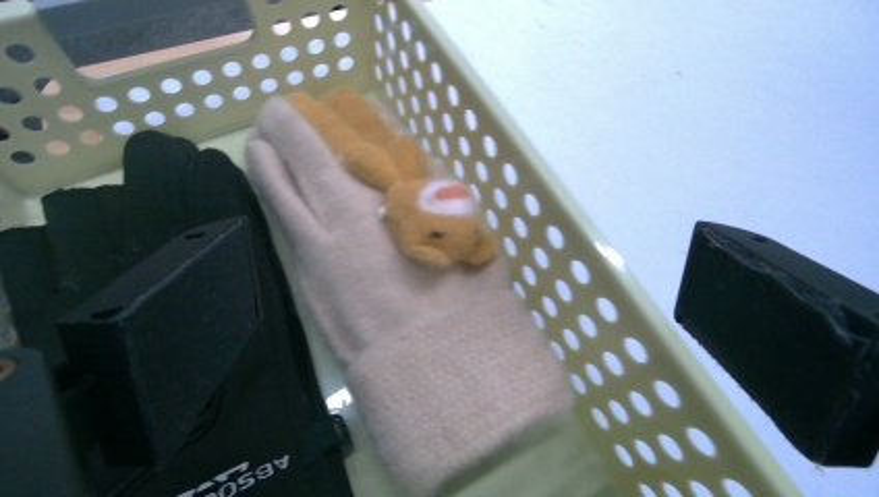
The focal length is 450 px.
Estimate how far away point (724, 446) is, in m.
0.121
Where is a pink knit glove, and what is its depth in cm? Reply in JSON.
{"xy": [452, 369], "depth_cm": 16.2}
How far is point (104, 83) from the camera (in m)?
0.205
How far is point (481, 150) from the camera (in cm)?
18.3
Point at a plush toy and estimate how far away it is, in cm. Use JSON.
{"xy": [432, 216], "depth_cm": 16.9}
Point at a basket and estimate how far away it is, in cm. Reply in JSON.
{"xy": [678, 448], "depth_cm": 13.9}
